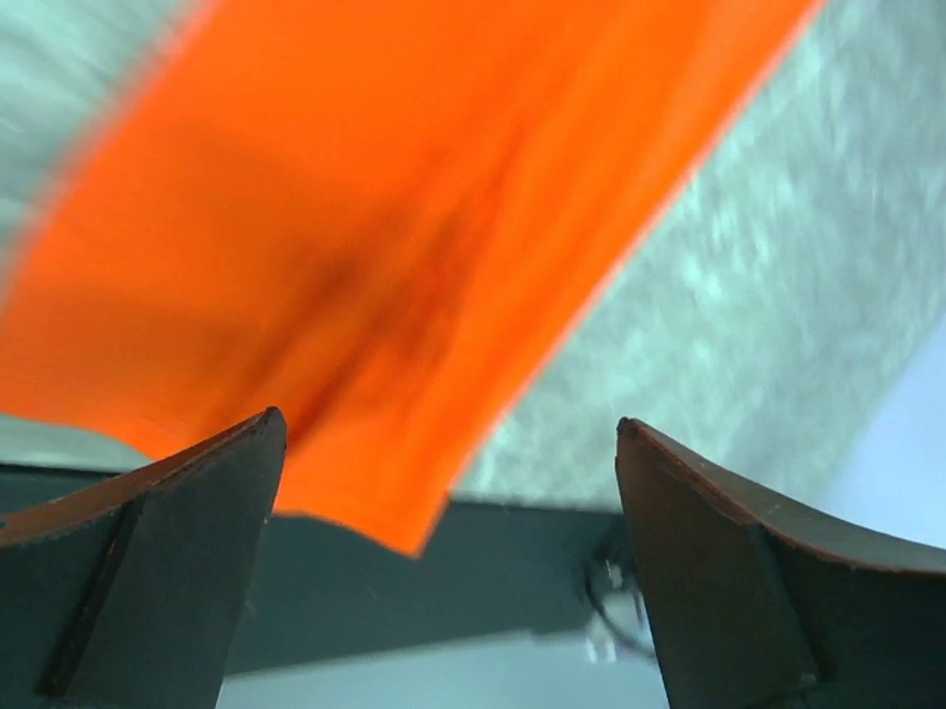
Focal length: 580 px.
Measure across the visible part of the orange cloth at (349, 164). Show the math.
True size: about 21.4 cm
Opposite edges: (187, 46), (569, 324)
Size in the image = sqrt((569 - 187)^2 + (324 - 46)^2) = 472 px
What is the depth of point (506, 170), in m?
0.25
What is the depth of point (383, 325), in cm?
25.6
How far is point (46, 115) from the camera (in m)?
0.17
